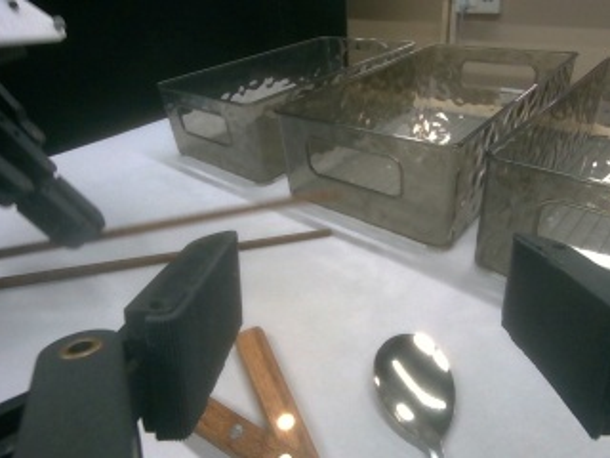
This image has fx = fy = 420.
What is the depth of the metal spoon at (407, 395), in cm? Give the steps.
Physical span ~ 3.4 cm
Edge pixels: (378, 395), (454, 395)
Apparent span = 454 - 378 = 76 px
Depth = focal length * physical span / apparent span = 420 * 3.4 / 76 = 18.8 cm
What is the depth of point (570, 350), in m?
0.08
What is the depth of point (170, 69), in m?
0.64
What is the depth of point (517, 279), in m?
0.09
